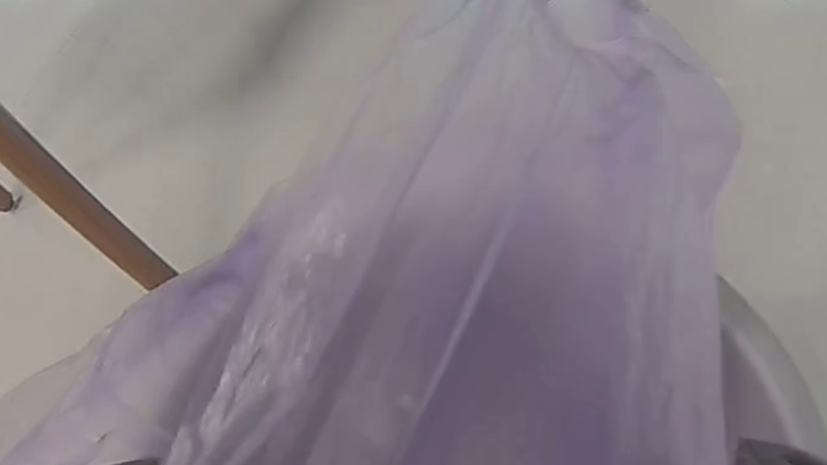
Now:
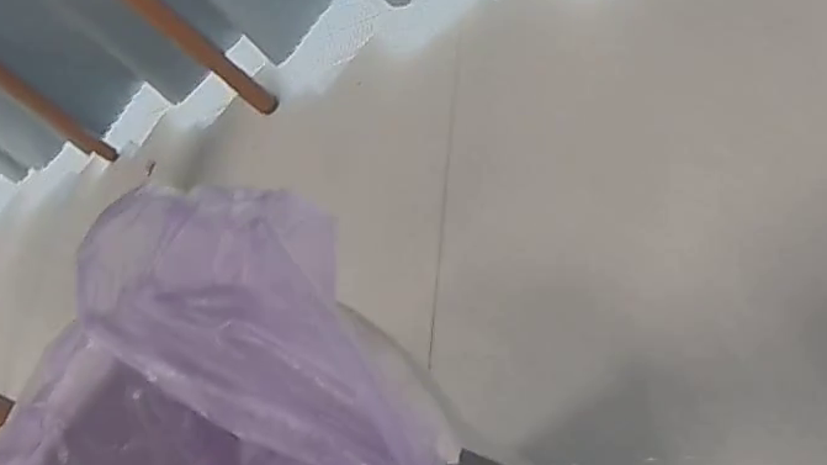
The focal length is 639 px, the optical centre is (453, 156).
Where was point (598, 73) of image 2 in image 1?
[759, 65]
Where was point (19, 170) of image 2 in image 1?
out of view
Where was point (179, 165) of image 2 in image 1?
out of view
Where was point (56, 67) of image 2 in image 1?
out of view
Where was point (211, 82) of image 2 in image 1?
out of view
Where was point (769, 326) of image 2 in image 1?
out of view
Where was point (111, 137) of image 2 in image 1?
out of view
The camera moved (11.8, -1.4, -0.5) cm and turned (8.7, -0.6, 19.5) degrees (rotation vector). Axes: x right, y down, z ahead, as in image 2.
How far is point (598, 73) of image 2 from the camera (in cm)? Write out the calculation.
Match in image 1: (759, 65)
Lens distortion: too large to triangulate
Depth by eye ≈ 52.9 cm
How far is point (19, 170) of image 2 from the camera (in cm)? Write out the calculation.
Match in image 1: out of view, so can't triangulate
Depth by eye ≈ 99.6 cm
